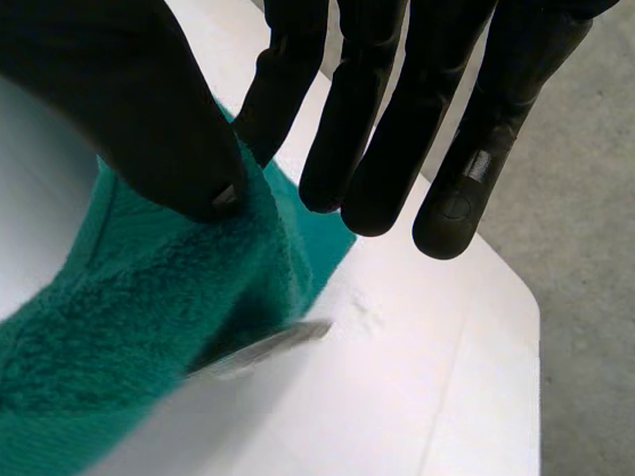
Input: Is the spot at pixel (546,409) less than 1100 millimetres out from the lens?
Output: Yes
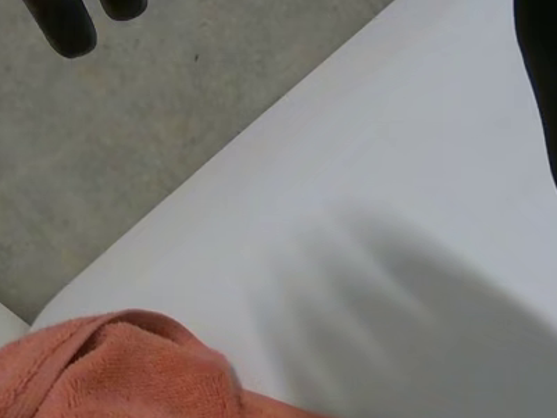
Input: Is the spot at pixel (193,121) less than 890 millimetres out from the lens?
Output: Yes
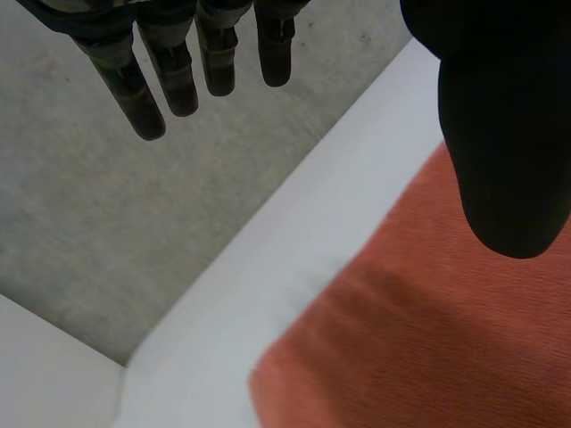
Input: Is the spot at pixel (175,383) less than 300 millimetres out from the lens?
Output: No
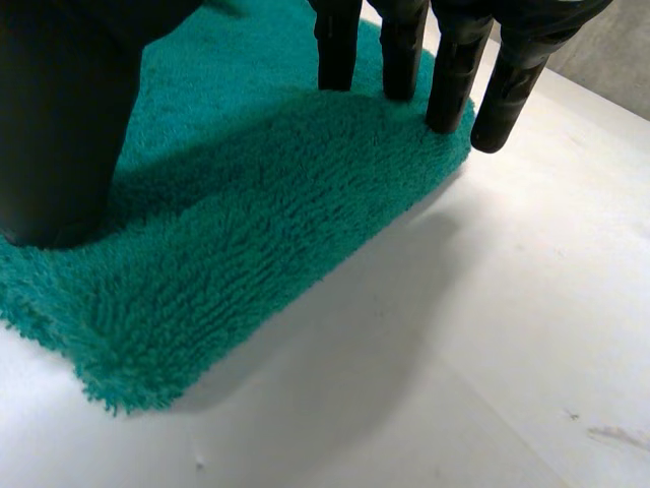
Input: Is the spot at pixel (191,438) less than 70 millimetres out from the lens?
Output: No
